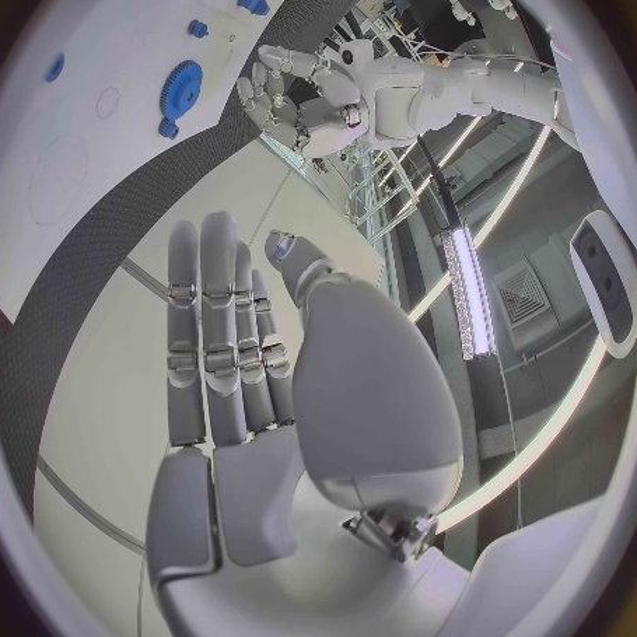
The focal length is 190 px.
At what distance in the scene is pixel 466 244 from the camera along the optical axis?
1.643ft

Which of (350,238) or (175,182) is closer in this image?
(175,182)

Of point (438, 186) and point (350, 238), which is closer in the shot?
point (438, 186)

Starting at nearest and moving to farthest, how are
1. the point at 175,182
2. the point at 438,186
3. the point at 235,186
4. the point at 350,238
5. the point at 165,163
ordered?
1. the point at 165,163
2. the point at 175,182
3. the point at 438,186
4. the point at 235,186
5. the point at 350,238

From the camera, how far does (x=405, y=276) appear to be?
7.776 ft

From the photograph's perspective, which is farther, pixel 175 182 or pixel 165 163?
pixel 175 182

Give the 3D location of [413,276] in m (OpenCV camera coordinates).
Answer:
(1.261, -0.435, 2.294)

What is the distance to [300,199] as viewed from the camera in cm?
103.1

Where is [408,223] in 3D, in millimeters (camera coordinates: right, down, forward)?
(1359, -1135, 2522)

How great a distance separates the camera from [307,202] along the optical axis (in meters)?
1.053

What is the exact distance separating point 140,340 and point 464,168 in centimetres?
417.6

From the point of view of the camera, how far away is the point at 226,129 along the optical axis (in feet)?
0.996

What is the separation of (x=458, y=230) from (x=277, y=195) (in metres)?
0.902

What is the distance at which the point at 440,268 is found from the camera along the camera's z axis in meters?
2.080

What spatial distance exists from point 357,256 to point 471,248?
0.797 meters

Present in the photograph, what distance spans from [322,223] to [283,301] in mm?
463

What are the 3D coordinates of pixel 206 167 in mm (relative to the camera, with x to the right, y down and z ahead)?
(-264, -287, 342)

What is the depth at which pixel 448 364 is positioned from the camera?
5.710 ft

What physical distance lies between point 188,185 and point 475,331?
2.687 ft

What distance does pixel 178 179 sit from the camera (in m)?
0.254

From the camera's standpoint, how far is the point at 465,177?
2222 mm

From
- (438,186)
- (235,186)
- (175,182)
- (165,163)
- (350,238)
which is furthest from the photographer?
(350,238)

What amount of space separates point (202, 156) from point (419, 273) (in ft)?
8.268
